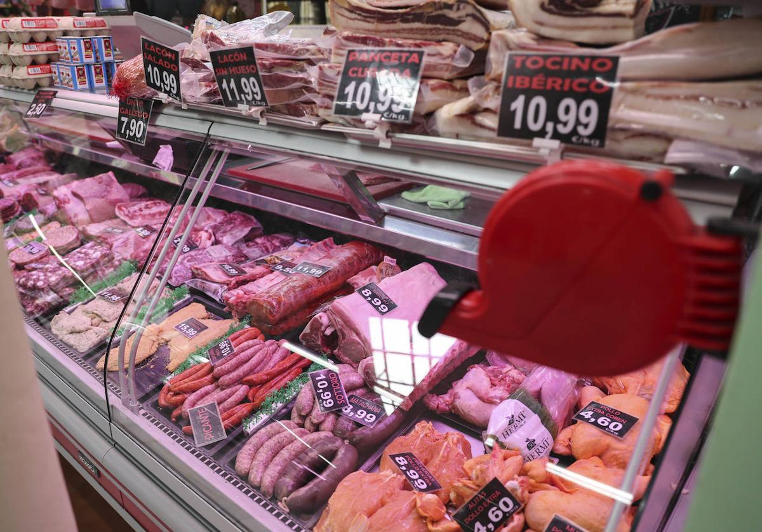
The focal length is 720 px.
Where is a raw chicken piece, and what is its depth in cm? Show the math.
Location: (583, 470)
Edge pixels: (521, 473), (649, 479)
Span in the image = √((649 − 521)² + (479 − 473)²) = 128 px
Actual span ≈ 20.2 cm
Distance from the camera = focal length × actual span / span in the image = 720 × 20.2 / 128 = 113.6 cm
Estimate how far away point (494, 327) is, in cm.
75.9
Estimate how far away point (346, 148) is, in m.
1.084
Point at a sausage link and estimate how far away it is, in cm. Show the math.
Location: (323, 482)
Edge pixels: (292, 512), (357, 451)
Span in the image = √((357 − 292)² + (512 − 451)²) = 89 px
Actual span ≈ 15.1 cm
Distance from the camera = focal length × actual span / span in the image = 720 × 15.1 / 89 = 122.2 cm
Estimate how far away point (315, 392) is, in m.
1.371
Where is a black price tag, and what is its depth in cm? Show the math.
Location: (557, 98)
Edge pixels: (500, 99), (612, 93)
Span in the image = √((612 − 500)² + (99 − 93)²) = 112 px
Actual span ≈ 13.3 cm
Distance from the camera = focal length × actual span / span in the image = 720 × 13.3 / 112 = 85.5 cm
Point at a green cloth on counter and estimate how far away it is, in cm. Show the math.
Location: (437, 197)
Edge pixels: (402, 194), (469, 195)
Span in the image = √((469 − 402)² + (195 − 194)²) = 67 px
Actual span ≈ 13.3 cm
Distance from the camera = focal length × actual span / span in the image = 720 × 13.3 / 67 = 142.9 cm
